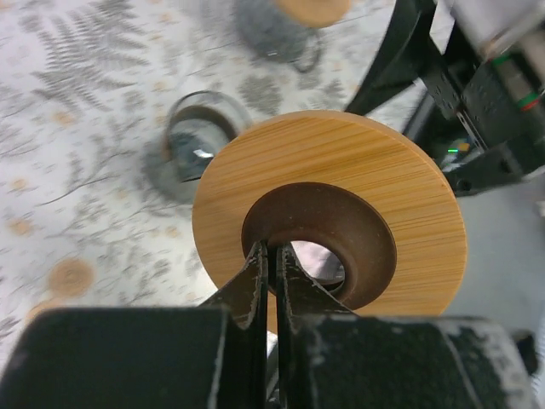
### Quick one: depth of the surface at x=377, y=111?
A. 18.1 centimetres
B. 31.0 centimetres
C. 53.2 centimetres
C. 53.2 centimetres

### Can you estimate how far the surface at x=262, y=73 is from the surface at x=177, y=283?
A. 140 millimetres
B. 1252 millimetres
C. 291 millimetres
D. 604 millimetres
C. 291 millimetres

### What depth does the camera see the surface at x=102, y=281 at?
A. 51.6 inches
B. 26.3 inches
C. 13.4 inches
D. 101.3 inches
C. 13.4 inches

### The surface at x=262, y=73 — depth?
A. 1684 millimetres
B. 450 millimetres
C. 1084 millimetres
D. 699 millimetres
B. 450 millimetres

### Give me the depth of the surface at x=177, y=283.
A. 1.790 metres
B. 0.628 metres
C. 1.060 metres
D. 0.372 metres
D. 0.372 metres

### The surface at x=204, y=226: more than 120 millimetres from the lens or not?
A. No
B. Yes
B. Yes

